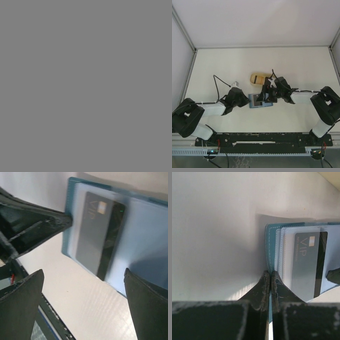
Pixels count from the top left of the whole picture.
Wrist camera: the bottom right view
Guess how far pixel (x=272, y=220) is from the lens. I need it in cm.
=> 14.4 centimeters.
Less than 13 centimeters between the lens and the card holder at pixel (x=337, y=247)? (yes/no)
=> No.
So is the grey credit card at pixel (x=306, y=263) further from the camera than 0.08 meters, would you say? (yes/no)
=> Yes.
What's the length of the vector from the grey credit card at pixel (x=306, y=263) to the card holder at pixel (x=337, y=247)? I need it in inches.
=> 2.6 inches.
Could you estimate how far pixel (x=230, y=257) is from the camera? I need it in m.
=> 0.131 meters.
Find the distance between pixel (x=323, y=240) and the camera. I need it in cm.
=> 17.7 centimeters.
